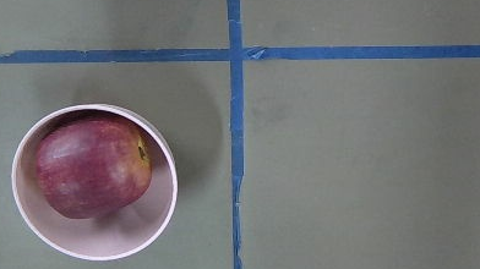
Panning which way, left or right, would be sensible if you want the small pink bowl at (124, 232) centred in the shot?
A) left
B) right
A
Turned upside down by a half turn, would the image show the small pink bowl at (124, 232) in its left half?
A) no
B) yes
A
Which way should the wrist camera pan, right or left, to push the dark red apple out of the image soonest?
A) left
B) right
B
